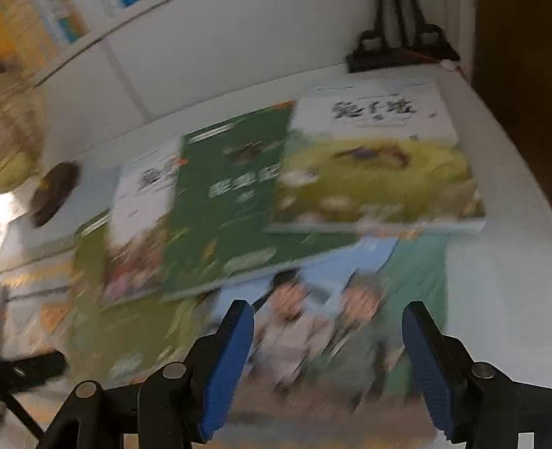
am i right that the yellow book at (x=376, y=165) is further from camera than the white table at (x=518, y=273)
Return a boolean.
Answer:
True
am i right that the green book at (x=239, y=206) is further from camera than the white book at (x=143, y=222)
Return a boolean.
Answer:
False
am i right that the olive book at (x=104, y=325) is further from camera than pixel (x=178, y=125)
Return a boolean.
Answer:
False
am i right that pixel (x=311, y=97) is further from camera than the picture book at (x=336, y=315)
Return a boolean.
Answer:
True
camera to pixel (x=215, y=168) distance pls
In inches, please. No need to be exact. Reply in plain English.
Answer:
Pixel (x=215, y=168) appears at a camera distance of 12 inches.
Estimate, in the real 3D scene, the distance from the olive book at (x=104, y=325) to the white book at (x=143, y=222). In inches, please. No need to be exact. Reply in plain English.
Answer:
As the crow flies, the olive book at (x=104, y=325) to the white book at (x=143, y=222) is 4 inches.
